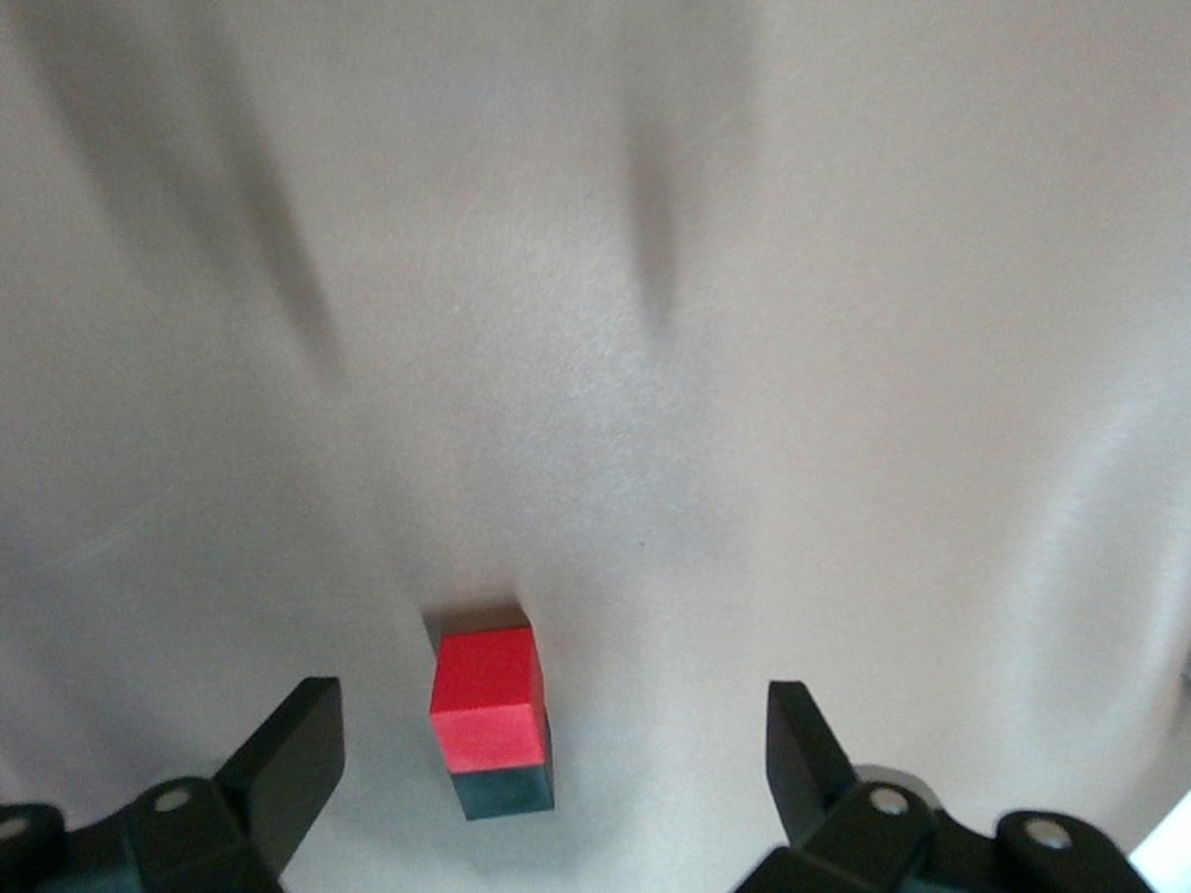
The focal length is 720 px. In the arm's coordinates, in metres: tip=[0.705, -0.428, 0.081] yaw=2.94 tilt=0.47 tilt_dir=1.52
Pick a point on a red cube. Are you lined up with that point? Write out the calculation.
Red cube: at (490, 693)
Where the gripper would land: (547, 509)
Error right in the picture ~ -0.022 m
Error up in the picture ~ -0.046 m
Picture right, in the arm's axes = (cos(yaw), sin(yaw)) = (cos(2.94), sin(2.94)) = (-0.980, 0.200)
Picture up, in the arm's axes = (-sin(yaw), cos(yaw)) = (-0.200, -0.980)
Move = error right * picture right + error up * picture up = -0.022 * (-0.980, 0.200) + (-0.046) * (-0.200, -0.980) = (0.031, 0.041) m
New position = tip + move = (0.705, -0.428) + (0.031, 0.041) = (0.736, -0.387) m
Length of the move = sqrt(0.031**2 + 0.041**2) = 0.051 m
Lined up (within 0.02 m)? 0.051 >= 0.02, so no
